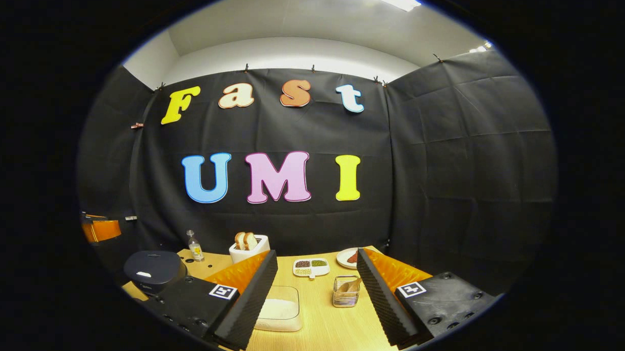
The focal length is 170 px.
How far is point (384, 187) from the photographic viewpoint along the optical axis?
1.073 m

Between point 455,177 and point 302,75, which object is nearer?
point 455,177

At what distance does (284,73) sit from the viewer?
38.48 inches

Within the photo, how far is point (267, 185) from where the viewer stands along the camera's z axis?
0.868m

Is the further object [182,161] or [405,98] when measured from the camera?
[405,98]

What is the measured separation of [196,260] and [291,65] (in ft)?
5.488

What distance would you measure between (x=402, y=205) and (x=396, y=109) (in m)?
0.876

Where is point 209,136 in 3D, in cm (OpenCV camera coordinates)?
(-61.5, -26.4, 81.0)

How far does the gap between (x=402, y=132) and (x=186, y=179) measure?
1.513 meters

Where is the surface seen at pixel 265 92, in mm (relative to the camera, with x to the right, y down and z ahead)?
(-317, -630, 922)

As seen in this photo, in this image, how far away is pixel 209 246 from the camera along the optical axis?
2.424ft

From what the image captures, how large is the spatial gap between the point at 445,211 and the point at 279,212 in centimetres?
96.7

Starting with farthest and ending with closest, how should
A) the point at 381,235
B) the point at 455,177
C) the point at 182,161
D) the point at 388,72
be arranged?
the point at 388,72, the point at 381,235, the point at 182,161, the point at 455,177

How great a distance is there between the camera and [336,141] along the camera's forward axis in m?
1.020

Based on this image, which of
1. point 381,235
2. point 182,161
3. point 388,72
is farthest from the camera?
point 388,72

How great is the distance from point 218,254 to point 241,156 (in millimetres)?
650

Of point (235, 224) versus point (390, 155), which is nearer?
point (235, 224)

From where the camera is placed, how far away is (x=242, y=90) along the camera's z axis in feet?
2.915

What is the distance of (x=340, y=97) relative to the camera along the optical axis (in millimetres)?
1086

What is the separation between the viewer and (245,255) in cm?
49.9

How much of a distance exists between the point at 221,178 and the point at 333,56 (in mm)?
1610

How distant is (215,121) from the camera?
0.827 metres

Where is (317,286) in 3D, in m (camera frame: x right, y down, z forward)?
(0.015, 0.462, 0.466)
